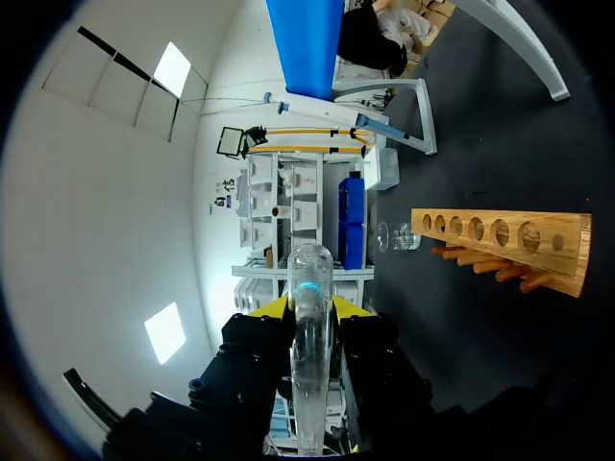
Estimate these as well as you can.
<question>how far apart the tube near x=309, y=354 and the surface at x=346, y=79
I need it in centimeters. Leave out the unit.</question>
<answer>287.7</answer>
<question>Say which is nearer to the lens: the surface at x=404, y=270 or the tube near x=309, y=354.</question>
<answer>tube near x=309, y=354</answer>
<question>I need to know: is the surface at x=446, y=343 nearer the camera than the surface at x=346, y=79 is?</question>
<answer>yes</answer>
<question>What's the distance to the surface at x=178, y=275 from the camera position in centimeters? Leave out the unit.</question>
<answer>205.6</answer>
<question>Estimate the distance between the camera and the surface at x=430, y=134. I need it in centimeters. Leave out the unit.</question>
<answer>30.1</answer>
